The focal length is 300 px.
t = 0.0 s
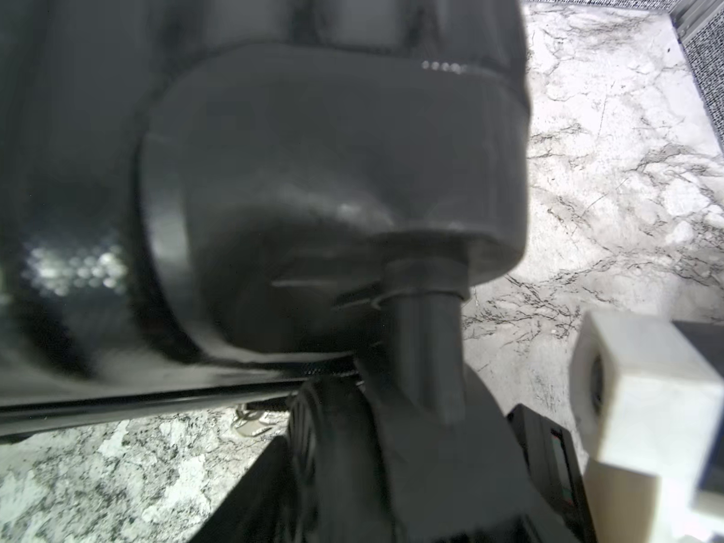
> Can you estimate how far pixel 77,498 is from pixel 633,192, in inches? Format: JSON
{"estimate_in": 20.3}
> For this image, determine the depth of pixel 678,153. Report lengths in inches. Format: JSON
{"estimate_in": 12.4}
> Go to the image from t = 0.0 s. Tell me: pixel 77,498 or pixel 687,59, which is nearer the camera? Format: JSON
{"estimate": "pixel 77,498"}
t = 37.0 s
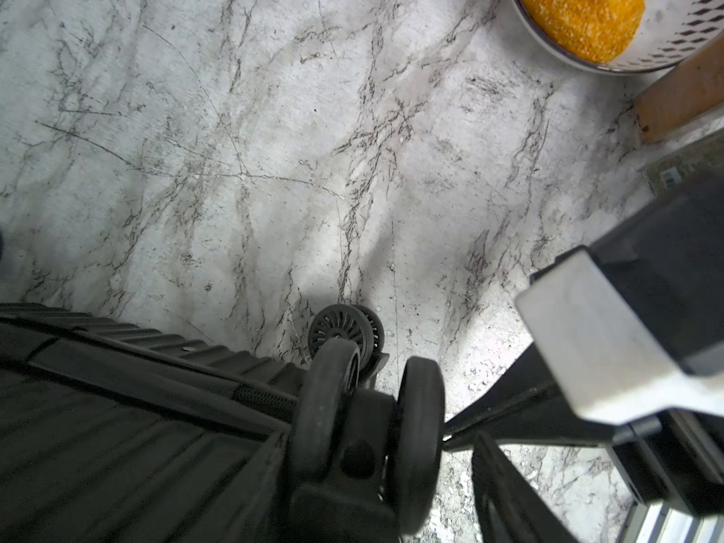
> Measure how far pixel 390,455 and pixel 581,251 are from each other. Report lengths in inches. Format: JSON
{"estimate_in": 2.8}
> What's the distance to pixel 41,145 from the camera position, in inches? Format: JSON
{"estimate_in": 10.3}
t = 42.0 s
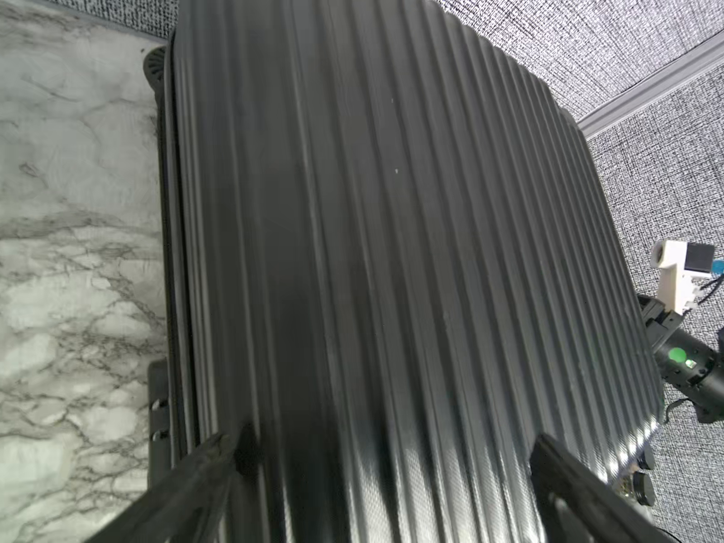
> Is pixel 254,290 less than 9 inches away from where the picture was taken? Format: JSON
{"estimate": true}
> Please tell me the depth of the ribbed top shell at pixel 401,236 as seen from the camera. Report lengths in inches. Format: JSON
{"estimate_in": 5.1}
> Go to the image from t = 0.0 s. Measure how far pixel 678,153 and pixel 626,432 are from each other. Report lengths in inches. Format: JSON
{"estimate_in": 15.9}
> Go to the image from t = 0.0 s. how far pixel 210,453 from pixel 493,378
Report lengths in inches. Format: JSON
{"estimate_in": 8.6}
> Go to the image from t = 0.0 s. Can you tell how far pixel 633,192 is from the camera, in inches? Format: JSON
{"estimate_in": 11.7}
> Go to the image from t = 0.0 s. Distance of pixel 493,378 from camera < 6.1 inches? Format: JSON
{"estimate": false}
